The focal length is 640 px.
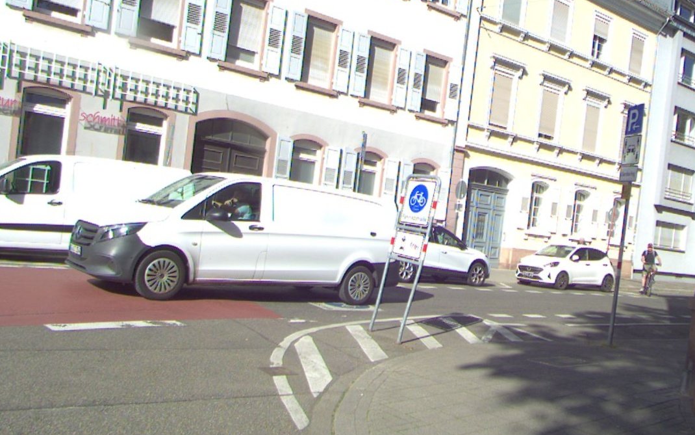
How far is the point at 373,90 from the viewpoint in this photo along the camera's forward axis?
70.3 ft

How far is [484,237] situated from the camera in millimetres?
24768

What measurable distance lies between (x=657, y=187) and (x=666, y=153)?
1.64m

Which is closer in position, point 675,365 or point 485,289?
point 675,365

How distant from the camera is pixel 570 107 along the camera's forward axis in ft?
86.7

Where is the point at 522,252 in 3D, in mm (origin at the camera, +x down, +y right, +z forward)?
(1362, 7107, 25361)

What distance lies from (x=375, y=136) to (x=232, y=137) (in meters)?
4.92

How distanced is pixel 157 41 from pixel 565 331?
42.1 ft

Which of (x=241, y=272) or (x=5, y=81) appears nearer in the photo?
(x=241, y=272)

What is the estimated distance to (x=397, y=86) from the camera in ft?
71.0

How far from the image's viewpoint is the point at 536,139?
25.3 meters

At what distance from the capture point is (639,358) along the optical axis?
26.2 ft

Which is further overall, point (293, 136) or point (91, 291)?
point (293, 136)

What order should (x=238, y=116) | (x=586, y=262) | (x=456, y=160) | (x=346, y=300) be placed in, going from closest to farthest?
(x=346, y=300) < (x=238, y=116) < (x=586, y=262) < (x=456, y=160)

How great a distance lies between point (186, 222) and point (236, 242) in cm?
78

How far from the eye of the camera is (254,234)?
384 inches

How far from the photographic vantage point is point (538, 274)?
65.3ft

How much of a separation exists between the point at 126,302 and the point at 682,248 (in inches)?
1213

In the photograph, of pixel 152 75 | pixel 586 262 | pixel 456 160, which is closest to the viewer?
pixel 152 75

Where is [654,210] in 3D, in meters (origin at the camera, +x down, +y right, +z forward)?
(-0.31, 14.98, 30.02)

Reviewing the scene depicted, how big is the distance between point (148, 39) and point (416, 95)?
8.85 metres

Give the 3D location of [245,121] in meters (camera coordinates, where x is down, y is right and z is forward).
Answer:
(-2.67, -2.91, 18.97)

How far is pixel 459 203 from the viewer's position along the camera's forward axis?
77.1 ft
